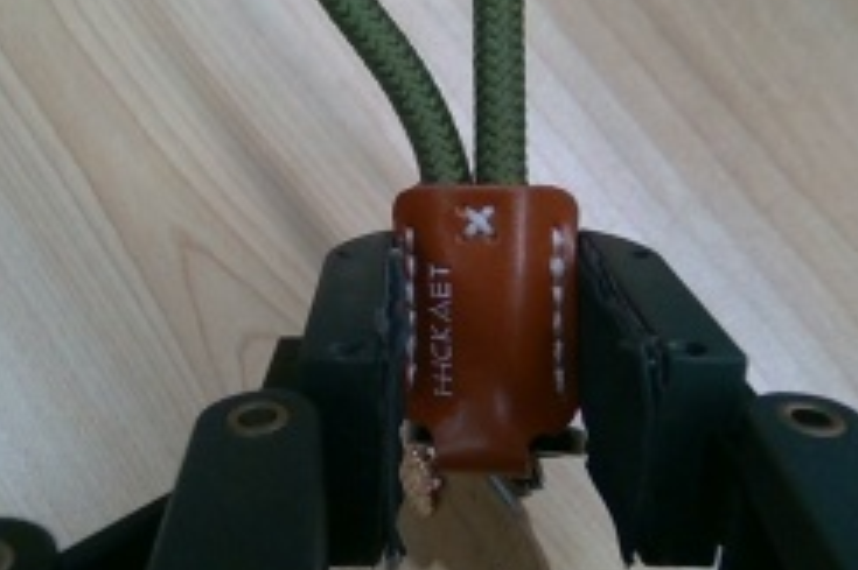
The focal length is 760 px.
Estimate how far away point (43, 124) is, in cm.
19.5
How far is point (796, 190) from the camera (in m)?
0.19
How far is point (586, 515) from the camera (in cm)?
18.1
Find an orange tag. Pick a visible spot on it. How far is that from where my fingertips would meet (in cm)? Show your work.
Where the fingertips would meet: at (482, 295), depth ~ 11.2 cm
Orange tag: at (488, 239), depth ~ 9.0 cm
Ahead = object depth - fingertip depth = 9.0 - 11.2 = -2.2 cm
Right of the fingertips ~ -0.1 cm
Down from the fingertips ~ -0.8 cm
Total distance = sqrt(ahead**2 + right**2 + down**2) = sqrt((-2.2)**2 + (-0.1)**2 + (-0.8)**2) = 2.3 cm
